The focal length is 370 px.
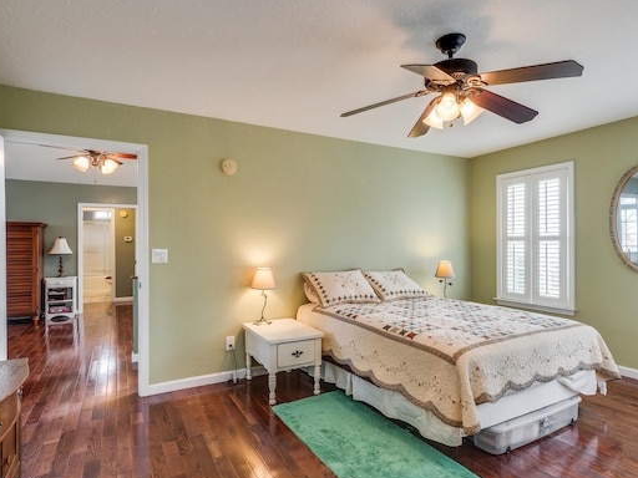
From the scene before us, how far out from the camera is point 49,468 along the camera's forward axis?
213 centimetres

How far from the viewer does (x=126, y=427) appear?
8.62 feet

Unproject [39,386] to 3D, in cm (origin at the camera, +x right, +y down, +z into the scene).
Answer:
(-250, 132, 334)

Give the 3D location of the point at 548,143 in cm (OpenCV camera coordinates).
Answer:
(259, -107, 419)

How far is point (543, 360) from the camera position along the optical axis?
2.42 m

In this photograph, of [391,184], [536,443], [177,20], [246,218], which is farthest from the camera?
[391,184]

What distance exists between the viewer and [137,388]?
329cm

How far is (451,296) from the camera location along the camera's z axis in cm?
498

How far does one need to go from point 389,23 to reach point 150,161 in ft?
7.41

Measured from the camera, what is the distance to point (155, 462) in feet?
7.24

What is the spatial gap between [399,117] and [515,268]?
97.8 inches

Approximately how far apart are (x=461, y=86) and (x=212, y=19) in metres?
1.42

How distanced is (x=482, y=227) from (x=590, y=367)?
8.57 ft

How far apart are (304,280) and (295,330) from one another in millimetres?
704

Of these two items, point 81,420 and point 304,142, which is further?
point 304,142

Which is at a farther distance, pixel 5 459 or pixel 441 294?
pixel 441 294

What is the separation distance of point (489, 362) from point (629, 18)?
2.01 meters

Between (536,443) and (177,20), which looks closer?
(177,20)

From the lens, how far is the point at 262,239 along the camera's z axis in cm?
370

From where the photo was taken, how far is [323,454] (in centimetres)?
226

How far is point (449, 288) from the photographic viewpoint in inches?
195

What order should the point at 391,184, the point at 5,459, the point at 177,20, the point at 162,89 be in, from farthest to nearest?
the point at 391,184, the point at 162,89, the point at 177,20, the point at 5,459

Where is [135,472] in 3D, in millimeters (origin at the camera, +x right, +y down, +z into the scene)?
(-1044, 1330, 2111)
